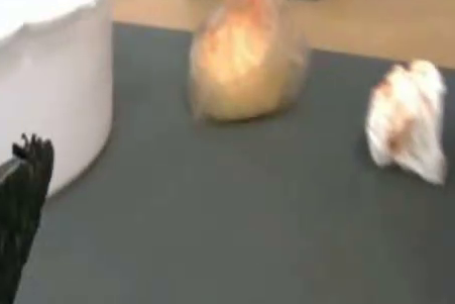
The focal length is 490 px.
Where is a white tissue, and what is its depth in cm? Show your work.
Location: (404, 123)
Endpoints: (366, 122), (441, 122)
Apparent size = 441 - 366 = 75 px
Physical size ~ 4.4 cm
Depth = focal length * physical size / apparent size = 490 * 4.4 / 75 = 28.7 cm
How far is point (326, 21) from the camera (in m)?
0.542
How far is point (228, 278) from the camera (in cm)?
25.2
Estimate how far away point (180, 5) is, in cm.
65.4
